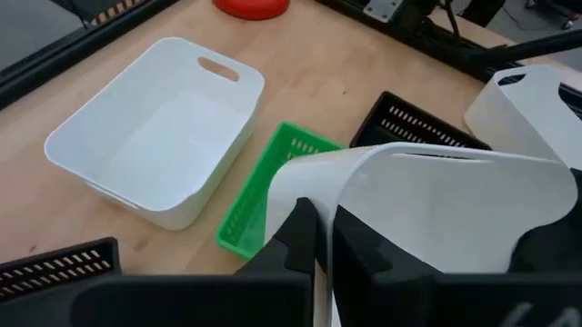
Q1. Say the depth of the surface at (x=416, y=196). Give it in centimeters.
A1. 15.6 centimeters or so.

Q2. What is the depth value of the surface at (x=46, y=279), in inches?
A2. Close to 10.3 inches.

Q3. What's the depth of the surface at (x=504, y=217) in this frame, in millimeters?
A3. That's 160 millimeters.

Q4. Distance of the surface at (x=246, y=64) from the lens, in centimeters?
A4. 47.0 centimeters from the camera.

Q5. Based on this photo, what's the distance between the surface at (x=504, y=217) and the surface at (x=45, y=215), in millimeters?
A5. ~407 millimeters

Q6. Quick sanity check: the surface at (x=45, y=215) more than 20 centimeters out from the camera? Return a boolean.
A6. True

